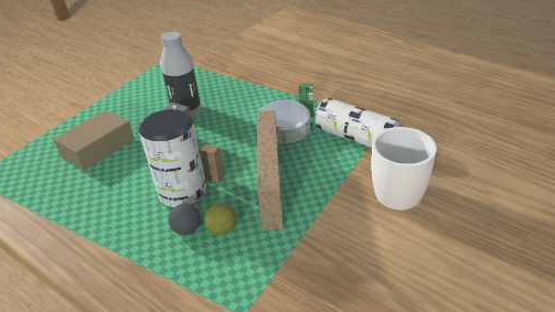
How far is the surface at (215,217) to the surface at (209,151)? Around 109 millimeters.
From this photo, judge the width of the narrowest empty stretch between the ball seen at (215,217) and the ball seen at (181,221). Around 6 millimeters.
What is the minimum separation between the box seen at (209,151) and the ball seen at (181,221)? Around 73 millimeters.
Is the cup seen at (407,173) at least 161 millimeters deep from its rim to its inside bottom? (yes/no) No.
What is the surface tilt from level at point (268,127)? Around 0 deg.
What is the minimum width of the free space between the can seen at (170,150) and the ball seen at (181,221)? Around 19 millimeters.
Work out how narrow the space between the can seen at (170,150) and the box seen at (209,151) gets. Around 5 millimeters.
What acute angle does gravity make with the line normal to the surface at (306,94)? Around 90 deg.
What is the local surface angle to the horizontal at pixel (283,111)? Around 0 deg.
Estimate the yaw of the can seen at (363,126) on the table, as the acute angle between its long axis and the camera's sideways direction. Around 35 deg.
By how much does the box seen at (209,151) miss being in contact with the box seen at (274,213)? Around 54 millimeters.
